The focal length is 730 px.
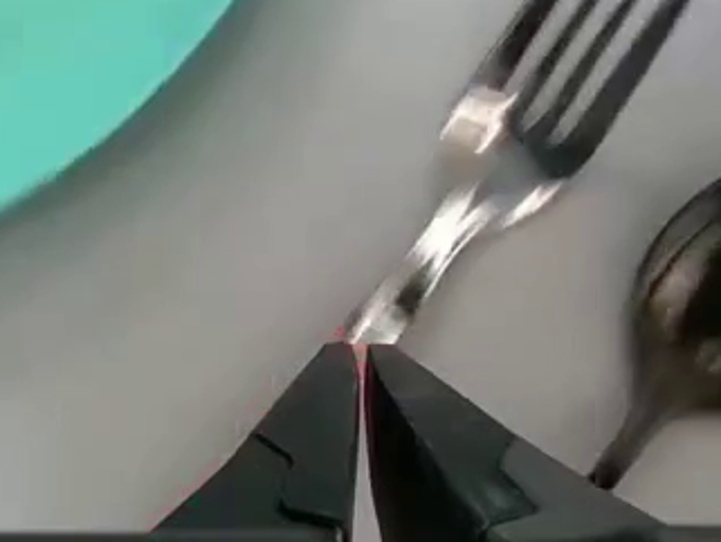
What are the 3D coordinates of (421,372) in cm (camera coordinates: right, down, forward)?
(0.8, 1.3, 9.5)

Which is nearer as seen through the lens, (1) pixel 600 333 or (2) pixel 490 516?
(2) pixel 490 516

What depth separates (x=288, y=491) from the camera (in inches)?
2.53

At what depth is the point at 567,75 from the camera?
0.13 metres

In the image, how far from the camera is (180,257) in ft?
0.46

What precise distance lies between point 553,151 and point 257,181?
55mm

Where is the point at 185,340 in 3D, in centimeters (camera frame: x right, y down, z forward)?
(-3.4, 1.3, 13.9)

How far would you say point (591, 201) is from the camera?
13.0cm

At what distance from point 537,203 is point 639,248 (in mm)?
18

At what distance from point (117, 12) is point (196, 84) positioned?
2.2cm

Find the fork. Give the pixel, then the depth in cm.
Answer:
(506,181), 13.2 cm

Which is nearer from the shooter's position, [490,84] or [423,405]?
[423,405]

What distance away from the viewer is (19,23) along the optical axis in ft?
0.49

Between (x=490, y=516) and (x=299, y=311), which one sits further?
(x=299, y=311)

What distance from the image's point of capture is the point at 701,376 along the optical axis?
0.12 m

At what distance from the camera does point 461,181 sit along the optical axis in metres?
0.13

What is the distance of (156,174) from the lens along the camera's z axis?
0.471 feet
